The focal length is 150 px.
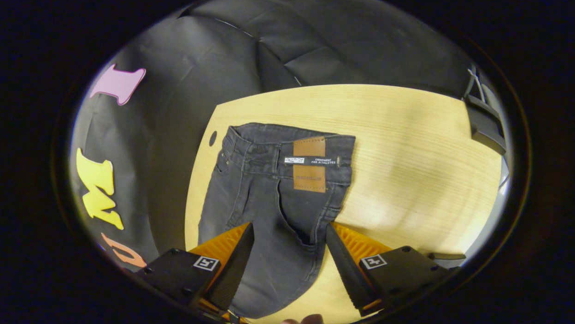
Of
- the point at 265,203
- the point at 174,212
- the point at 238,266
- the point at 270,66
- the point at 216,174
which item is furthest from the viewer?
the point at 270,66

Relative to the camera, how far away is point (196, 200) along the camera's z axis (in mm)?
406

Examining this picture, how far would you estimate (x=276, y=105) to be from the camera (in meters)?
0.25

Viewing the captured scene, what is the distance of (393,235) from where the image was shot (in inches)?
3.77

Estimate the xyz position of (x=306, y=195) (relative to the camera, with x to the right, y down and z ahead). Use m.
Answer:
(0.021, 0.042, 0.157)

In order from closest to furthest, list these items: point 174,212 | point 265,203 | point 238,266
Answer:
1. point 238,266
2. point 265,203
3. point 174,212

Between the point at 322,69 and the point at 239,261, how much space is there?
2.769 feet

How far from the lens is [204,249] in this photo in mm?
79

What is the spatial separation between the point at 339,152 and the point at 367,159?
3.1 cm

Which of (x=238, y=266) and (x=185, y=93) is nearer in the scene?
(x=238, y=266)

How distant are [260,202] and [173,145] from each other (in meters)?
0.48

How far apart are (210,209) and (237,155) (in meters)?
0.18

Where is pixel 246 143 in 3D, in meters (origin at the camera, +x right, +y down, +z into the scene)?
(-0.069, -0.035, 0.242)

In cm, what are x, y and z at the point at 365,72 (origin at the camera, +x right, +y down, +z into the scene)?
(40.6, -53.4, 55.3)

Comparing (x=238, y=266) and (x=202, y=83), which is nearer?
(x=238, y=266)

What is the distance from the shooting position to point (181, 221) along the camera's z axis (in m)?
0.51

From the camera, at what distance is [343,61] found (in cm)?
51.9

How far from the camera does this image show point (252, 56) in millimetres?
474

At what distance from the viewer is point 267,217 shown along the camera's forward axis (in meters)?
0.18

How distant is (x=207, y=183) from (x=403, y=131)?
0.44m

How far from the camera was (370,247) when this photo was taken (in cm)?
7.8

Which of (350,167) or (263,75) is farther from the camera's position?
(263,75)
